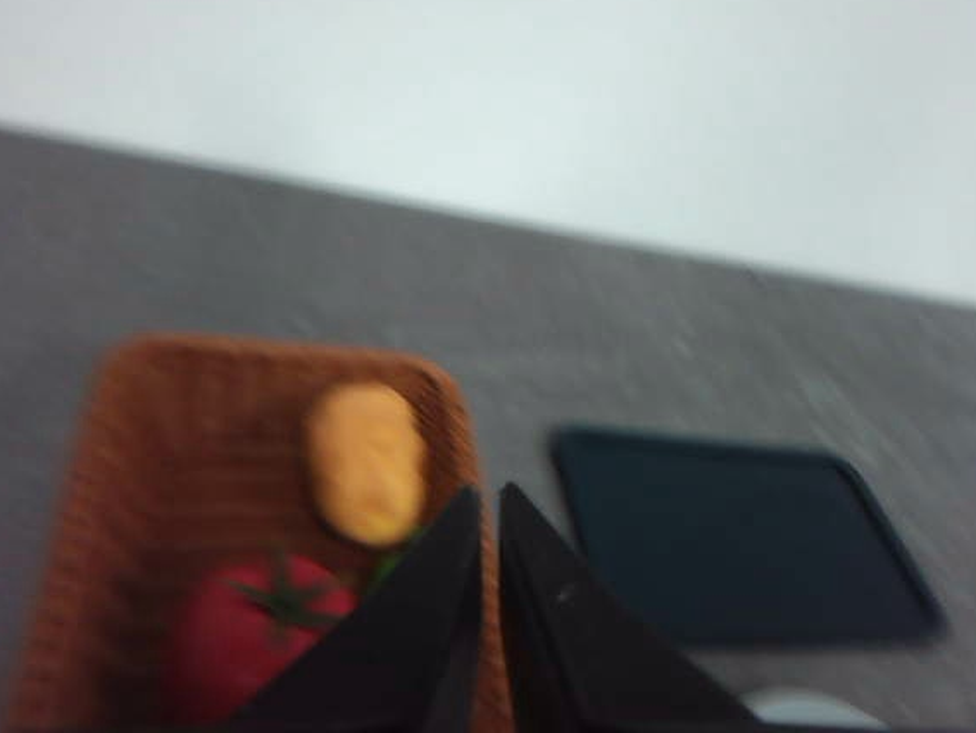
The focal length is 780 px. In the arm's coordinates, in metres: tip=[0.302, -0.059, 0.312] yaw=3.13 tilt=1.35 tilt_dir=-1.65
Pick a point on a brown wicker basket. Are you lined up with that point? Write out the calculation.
Brown wicker basket: at (135, 494)
Spot straight below the gripper: below the image
Gap right in the image: about -0.111 m
Gap up in the image: about 0.189 m
Image right, in the arm's axes = (cos(yaw), sin(yaw)) = (cos(3.13), sin(3.13)) = (-1.000, 0.012)
Image up, in the arm's axes = (-sin(yaw), cos(yaw)) = (-0.012, -1.000)
Move = gap right * image right + gap up * image up = -0.111 * (-1.000, 0.012) + 0.189 * (-0.012, -1.000) = (0.109, -0.190) m
Goal = tip + move = (0.302, -0.059) + (0.109, -0.190) = (0.411, -0.249) m
Length of the move = sqrt(0.109^2 + (-0.190)^2) = 0.219 m
Lined up (within 0.02 m)? 0.219 >= 0.02, so no
